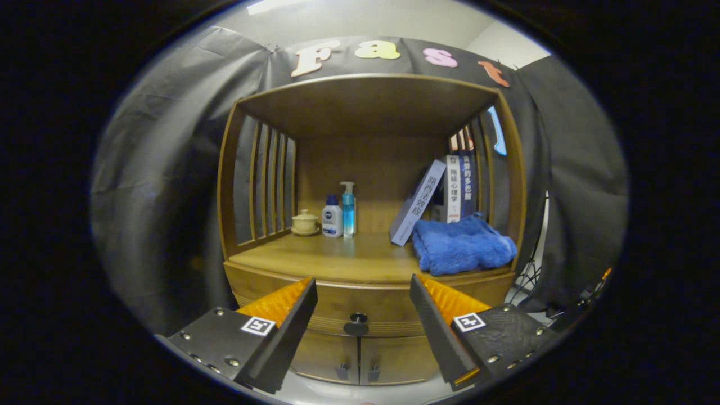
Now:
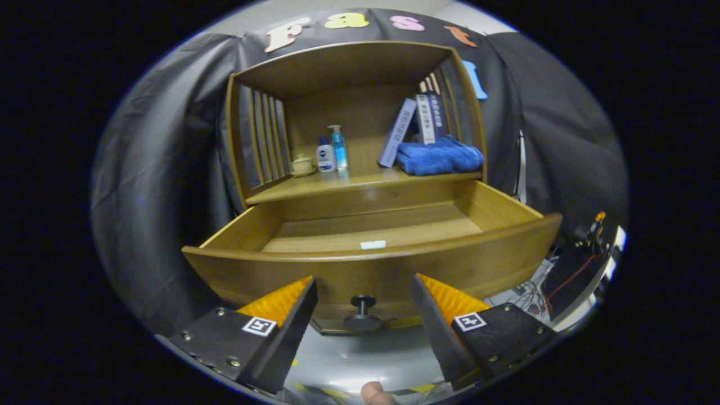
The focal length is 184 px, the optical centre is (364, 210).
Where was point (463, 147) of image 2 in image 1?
[495, 235]
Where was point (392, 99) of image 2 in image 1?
[417, 156]
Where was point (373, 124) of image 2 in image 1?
[391, 185]
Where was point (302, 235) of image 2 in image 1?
hidden
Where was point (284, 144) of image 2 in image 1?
[289, 193]
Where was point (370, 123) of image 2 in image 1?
[388, 183]
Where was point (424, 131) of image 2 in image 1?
[449, 204]
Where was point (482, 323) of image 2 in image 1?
on the gripper
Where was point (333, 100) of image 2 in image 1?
[351, 149]
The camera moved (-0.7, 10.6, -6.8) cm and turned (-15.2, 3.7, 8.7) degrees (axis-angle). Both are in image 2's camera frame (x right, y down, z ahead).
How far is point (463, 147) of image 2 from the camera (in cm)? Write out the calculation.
In image 1: (495, 235)
Lens distortion: too large to triangulate
Depth by eye ≈ 33.4 cm
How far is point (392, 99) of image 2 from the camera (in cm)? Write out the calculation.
In image 1: (417, 156)
Lens distortion: too large to triangulate
Depth by eye ≈ 57.3 cm
